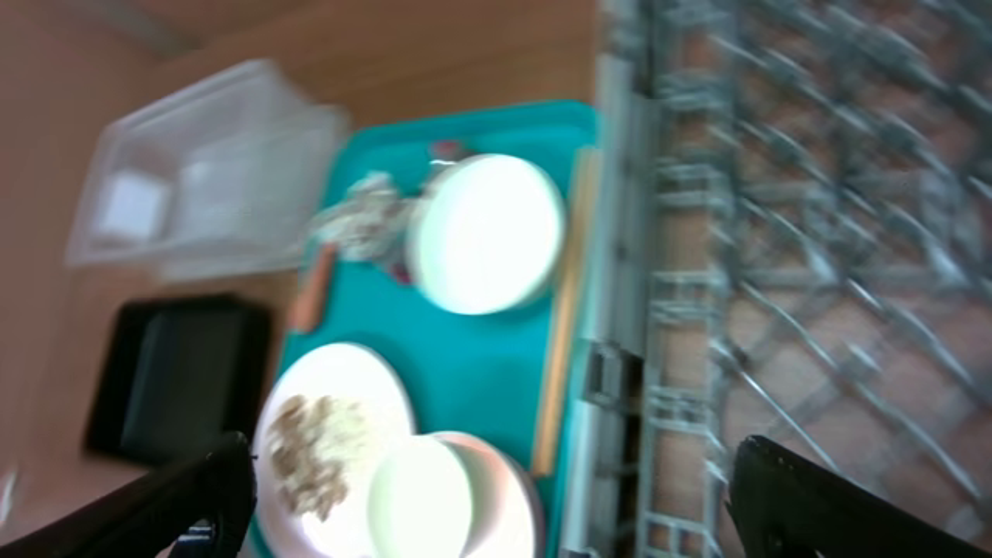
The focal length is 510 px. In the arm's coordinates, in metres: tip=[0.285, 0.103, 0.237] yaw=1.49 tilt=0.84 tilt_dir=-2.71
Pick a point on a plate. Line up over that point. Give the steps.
Plate: pixel (338, 371)
Going straight down, the gripper lands at: (688, 434)
Gap right in the picture ≈ -0.290 m
Gap up in the picture ≈ 0.049 m
Picture right, in the arm's axes = (cos(yaw), sin(yaw)) = (cos(1.49), sin(1.49)) = (0.081, 0.997)
Picture up, in the arm's axes = (-sin(yaw), cos(yaw)) = (-0.997, 0.081)
Move = gap right × picture right + gap up × picture up = -0.290 × (0.081, 0.997) + 0.049 × (-0.997, 0.081) = (-0.072, -0.285) m
Target = tip + move = (0.285, 0.103) + (-0.072, -0.285) = (0.213, -0.182) m
Length of the move = √((-0.072)² + (-0.285)²) = 0.294 m
Lined up to begin with (within 0.02 m)? 0.294 ≥ 0.02, so no
